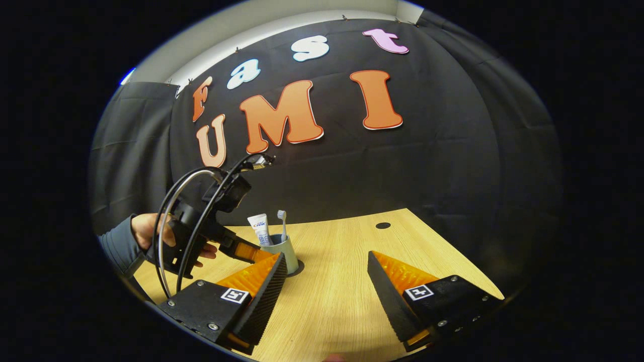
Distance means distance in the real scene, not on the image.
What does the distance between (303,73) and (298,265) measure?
82.4 cm

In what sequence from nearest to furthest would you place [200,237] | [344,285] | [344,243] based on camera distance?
1. [200,237]
2. [344,285]
3. [344,243]

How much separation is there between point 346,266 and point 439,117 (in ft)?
2.306

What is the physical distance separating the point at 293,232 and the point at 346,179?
32.1 centimetres

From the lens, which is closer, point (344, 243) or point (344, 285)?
point (344, 285)

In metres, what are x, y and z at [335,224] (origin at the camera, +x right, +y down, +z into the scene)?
(0.049, 0.179, 0.629)

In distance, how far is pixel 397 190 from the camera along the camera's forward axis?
0.607 meters

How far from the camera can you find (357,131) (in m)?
0.573

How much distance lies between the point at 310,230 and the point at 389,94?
700mm

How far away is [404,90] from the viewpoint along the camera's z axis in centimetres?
49.1

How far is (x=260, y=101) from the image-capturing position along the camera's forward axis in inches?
23.90

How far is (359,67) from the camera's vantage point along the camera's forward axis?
0.503 metres

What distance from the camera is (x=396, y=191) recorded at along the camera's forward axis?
0.610 meters

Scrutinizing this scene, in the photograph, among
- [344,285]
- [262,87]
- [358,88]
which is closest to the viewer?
[344,285]

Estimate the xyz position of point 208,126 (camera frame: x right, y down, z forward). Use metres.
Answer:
(-0.685, -0.400, 0.715)

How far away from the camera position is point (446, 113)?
468 mm

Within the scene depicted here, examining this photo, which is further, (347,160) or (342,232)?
(347,160)

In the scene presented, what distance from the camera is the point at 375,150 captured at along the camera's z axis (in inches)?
22.84

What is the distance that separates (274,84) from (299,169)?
1.583 feet

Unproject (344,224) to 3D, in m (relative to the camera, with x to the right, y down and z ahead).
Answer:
(0.081, 0.174, 0.608)

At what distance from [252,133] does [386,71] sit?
681 millimetres

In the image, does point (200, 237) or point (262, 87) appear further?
point (262, 87)

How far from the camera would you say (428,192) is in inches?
22.77
